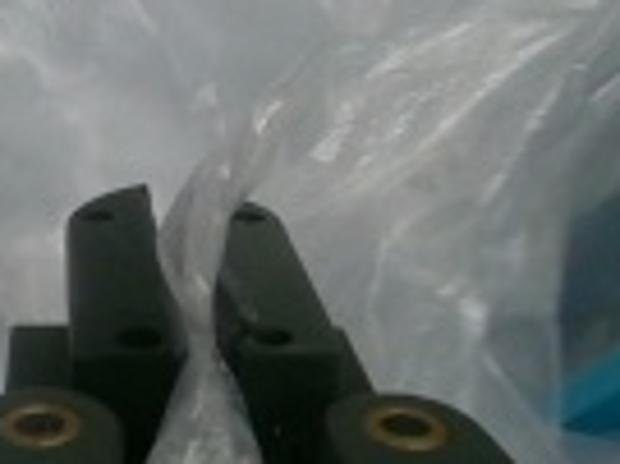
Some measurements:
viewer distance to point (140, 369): 8.3 cm
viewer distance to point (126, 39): 16.9 cm
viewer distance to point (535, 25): 14.8 cm
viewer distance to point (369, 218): 13.6 cm
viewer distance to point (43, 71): 16.3 cm
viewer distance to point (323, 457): 7.7 cm
